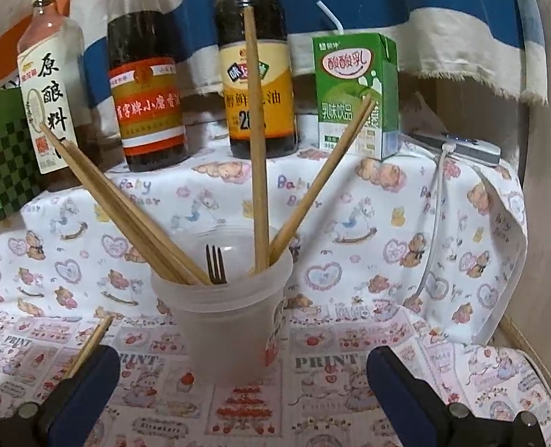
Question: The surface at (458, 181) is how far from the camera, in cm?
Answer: Maybe 22.7 cm.

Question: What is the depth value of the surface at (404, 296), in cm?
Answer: Depth: 28.8 cm.

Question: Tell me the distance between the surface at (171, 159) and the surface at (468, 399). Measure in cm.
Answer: Approximately 33.1 cm.

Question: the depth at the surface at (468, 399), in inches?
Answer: Approximately 6.6 in.

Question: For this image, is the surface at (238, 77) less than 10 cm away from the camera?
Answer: no

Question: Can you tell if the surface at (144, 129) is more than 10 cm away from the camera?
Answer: yes

